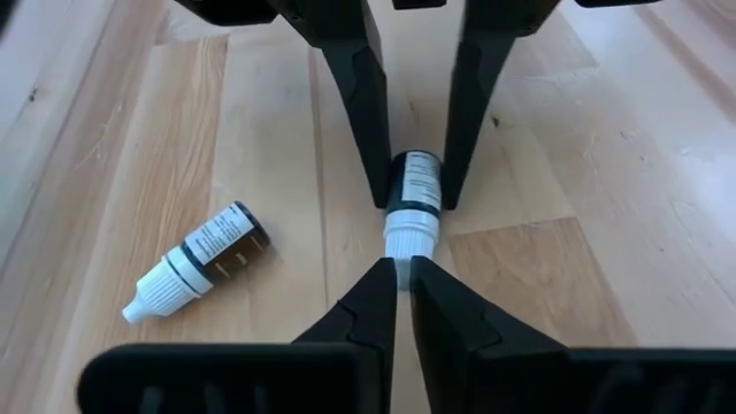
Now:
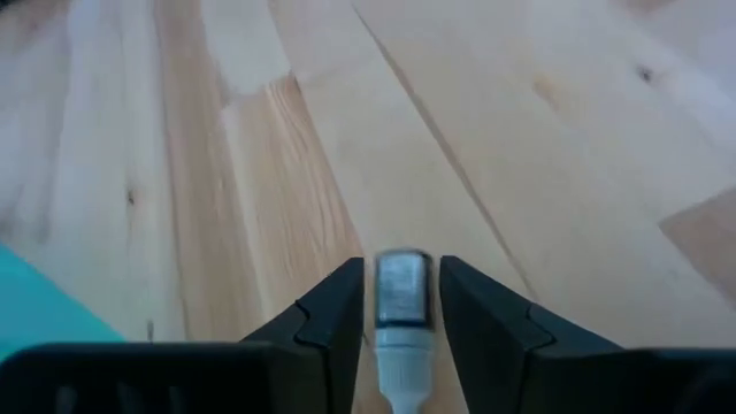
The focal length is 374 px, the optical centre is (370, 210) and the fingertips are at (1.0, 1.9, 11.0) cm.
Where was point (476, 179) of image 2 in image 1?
[328, 168]
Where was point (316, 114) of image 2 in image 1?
[229, 76]
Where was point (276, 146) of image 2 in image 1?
[183, 91]
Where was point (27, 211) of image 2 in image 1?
out of view
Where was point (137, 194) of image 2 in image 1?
[41, 93]
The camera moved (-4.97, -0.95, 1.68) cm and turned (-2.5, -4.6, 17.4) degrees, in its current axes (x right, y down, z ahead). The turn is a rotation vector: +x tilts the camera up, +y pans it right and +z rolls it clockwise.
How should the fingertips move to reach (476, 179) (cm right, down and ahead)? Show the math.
Match in image 1: (328, 168)
Lens distortion: small
With the camera's turn undone = (328, 168) rotated by (2.5, 4.6, -17.4) degrees = (345, 162)
Disparity in x = 345 - 476 = -131 px
Pixels from centre = 345 - 370 = -25 px
Depth = (focal length × move right - pixels from centre × move ahead) / disparity = (374 × (-4.97) - (-25) × 1.68) / (-131) = (-1858.78 - (-42)) / (-131) = -1816.78 / (-131) = 13.9 cm
Right of the camera = (x - centre x) × depth / focal length = (476 - 370) × 13.9 / 374 = 3.9 cm
Down from the camera = (y - centre y) × depth / focal length = (179 - 210) × 13.9 / 374 = -1.2 cm
From the fingertips = (right, down, depth) - fingertips = (3.9, -1.2, 13.9) - (1.0, 1.9, 11.0) = (2.9, -3.1, 2.9) cm
Would closing now pinch that exact spot? no
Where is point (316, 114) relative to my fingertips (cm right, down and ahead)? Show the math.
Match in image 1: (229, 76)
Lens distortion: small
With the camera's turn undone = (229, 76) rotated by (2.5, 4.6, -17.4) degrees = (225, 105)
Disparity in x = 225 - 316 = -91 px
Pixels from centre = 225 - 370 = -145 px
Depth = (focal length × move right - pixels from centre × move ahead) / disparity = (374 × (-4.97) - (-145) × 1.68) / (-91) = (-1858.78 - (-243.6)) / (-91) = -1615.18 / (-91) = 17.7 cm
Right of the camera = (x - centre x) × depth / focal length = (316 - 370) × 17.7 / 374 = -2.6 cm
Down from the camera = (y - centre y) × depth / focal length = (114 - 210) × 17.7 / 374 = -4.5 cm
From the fingertips = (right, down, depth) - fingertips = (-2.6, -4.5, 17.7) - (1.0, 1.9, 11.0) = (-3.6, -6.4, 6.7) cm
Would closing now pinch that exact spot? no
